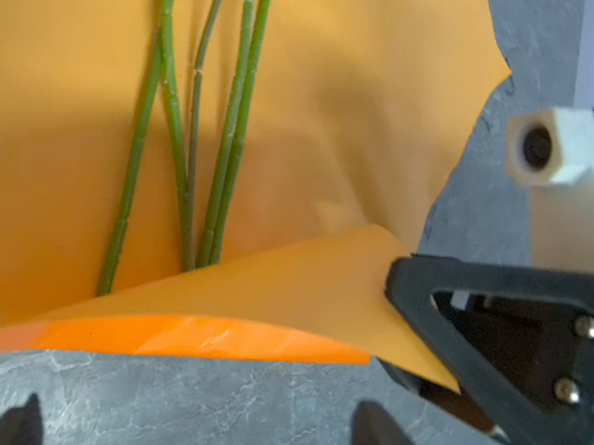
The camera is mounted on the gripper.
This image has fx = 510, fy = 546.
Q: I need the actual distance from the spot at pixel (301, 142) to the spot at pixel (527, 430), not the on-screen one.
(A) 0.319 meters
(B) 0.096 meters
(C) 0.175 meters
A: C
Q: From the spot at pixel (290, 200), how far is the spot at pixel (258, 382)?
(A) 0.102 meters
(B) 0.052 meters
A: A
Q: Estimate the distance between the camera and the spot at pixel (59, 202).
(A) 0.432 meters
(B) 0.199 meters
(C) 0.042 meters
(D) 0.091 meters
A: B
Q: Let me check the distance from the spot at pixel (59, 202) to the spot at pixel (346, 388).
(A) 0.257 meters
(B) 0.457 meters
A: A
